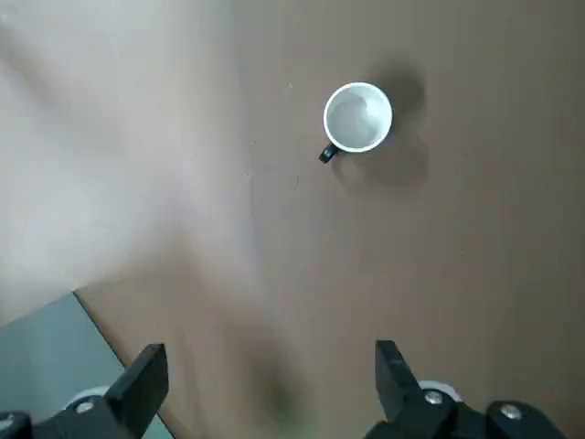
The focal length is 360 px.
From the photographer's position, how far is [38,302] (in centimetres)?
67.4

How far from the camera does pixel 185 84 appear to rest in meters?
0.585

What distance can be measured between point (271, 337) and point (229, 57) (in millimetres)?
493

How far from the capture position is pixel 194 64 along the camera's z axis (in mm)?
578

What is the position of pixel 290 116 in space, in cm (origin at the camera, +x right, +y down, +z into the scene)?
(-0.6, -17.2, 58.2)

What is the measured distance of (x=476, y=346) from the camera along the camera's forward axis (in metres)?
0.626

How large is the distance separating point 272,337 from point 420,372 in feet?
0.908

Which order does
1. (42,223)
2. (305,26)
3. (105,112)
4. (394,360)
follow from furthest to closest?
(42,223) > (105,112) > (305,26) > (394,360)

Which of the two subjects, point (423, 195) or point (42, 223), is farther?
point (42, 223)

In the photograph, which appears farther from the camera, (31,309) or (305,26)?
(31,309)

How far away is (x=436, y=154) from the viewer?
22.65 inches

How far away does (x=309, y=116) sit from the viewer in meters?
0.580

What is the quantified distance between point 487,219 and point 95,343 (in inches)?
29.44

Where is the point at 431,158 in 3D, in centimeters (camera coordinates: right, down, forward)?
(22.6, -10.2, 57.7)

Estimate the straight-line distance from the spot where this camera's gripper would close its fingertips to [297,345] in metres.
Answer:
0.526

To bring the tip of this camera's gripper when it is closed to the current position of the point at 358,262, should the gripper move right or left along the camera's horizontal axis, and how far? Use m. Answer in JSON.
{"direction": "right", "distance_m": 0.122}

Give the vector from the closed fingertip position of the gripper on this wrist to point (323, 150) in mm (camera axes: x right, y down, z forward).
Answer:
(57, -172, 433)

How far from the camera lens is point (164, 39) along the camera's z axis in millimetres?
574

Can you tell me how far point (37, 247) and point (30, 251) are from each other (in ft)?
0.050

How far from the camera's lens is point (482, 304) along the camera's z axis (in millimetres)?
613

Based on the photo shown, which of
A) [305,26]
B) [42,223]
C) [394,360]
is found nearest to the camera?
[394,360]

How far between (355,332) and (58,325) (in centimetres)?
54.7

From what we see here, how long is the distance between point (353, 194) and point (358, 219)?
4.5cm

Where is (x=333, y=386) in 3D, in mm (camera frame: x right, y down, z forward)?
(74, 310, 661)

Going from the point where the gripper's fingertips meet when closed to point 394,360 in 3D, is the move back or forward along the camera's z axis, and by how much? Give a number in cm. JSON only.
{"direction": "back", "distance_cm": 3.8}

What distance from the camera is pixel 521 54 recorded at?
53.9 cm
